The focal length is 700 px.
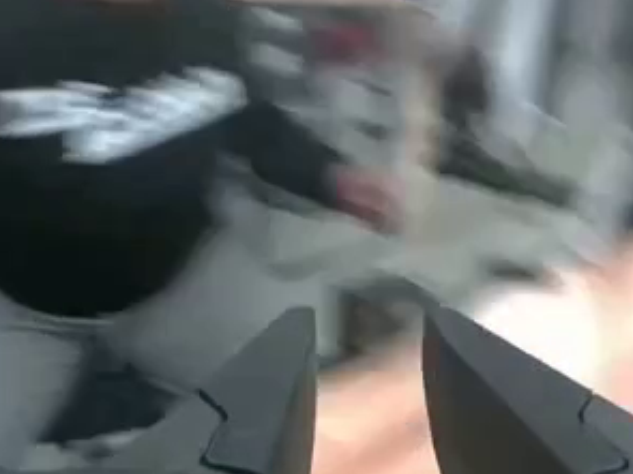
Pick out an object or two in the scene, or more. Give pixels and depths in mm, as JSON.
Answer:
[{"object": "person", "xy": [99, 144], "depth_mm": 617}]

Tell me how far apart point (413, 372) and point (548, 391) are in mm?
416

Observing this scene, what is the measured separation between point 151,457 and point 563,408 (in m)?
0.041

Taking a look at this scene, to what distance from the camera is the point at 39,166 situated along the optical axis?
605mm

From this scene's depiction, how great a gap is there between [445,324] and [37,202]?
1.892ft

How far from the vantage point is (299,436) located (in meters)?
0.081

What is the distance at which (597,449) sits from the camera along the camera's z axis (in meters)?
0.065

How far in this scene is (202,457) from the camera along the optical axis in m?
0.062

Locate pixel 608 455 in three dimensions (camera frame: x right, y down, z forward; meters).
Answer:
(0.026, 0.019, 0.063)

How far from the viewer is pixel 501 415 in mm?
75

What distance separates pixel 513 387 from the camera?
0.078 metres

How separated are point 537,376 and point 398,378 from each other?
40.5cm

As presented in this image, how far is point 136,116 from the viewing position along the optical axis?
629 mm

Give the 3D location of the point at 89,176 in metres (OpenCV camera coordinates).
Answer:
(-0.202, -0.054, 0.616)

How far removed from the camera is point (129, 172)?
2.062ft
